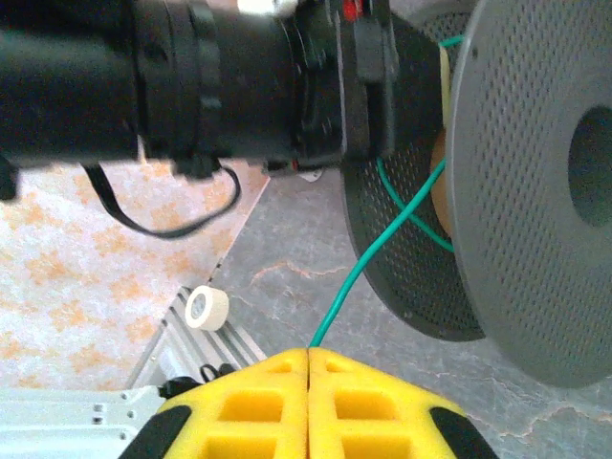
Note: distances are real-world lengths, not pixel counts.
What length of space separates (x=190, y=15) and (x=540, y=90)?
128 mm

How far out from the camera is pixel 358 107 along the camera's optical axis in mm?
121

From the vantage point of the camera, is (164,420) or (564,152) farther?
(564,152)

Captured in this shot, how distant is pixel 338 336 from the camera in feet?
1.452

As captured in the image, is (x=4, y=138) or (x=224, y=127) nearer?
(x=4, y=138)

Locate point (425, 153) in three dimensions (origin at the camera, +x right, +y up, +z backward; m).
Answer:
(0.060, 0.038, -0.193)

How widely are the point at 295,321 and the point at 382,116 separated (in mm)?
390

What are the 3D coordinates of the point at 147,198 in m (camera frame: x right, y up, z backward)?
(-0.267, 0.046, -0.614)

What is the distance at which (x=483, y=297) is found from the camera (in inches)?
5.27

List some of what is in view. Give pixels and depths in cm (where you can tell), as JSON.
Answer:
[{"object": "spool", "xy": [521, 191], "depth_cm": 13.9}, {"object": "green cable", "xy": [385, 235]}]

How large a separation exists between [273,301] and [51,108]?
17.95 inches

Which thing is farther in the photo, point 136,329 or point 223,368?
point 136,329

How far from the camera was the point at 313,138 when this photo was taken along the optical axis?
13.6cm

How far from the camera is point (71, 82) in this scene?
10.5 cm

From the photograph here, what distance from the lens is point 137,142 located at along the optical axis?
0.119m

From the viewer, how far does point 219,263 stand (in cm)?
67.9

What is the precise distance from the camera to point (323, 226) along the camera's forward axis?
20.68 inches
